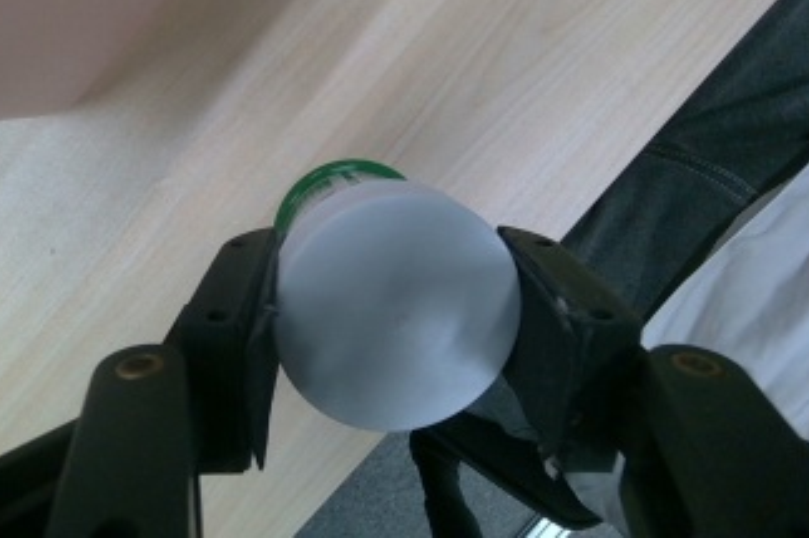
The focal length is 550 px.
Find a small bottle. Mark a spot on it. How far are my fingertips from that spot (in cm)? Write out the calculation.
Where the fingertips would meet: at (380, 272), depth ≈ 11.4 cm
Small bottle: at (398, 280), depth ≈ 8.8 cm
Forward = object depth - fingertip depth = 8.8 - 11.4 = -2.6 cm
Right of the fingertips ≈ 0.1 cm
Down from the fingertips ≈ 0.0 cm
Distance = √(forward² + right² + down²) = √((-2.6)² + 0.1² + 0.0²) = 2.6 cm
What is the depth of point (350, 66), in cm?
20.9
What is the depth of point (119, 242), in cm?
20.9
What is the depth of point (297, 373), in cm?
9.0
